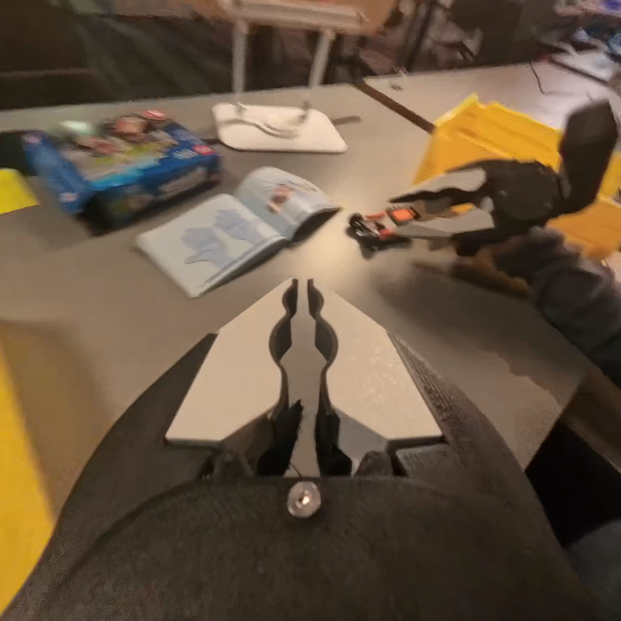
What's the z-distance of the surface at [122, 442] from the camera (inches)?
Around 2.5 in.
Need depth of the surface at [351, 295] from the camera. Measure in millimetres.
Looks like 326 mm.
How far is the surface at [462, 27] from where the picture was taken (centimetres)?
I'd say 319.1 cm.
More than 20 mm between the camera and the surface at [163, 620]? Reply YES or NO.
YES
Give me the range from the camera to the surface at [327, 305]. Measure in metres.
The surface at [327, 305] sits about 0.112 m away.
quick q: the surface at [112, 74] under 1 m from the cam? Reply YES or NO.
NO
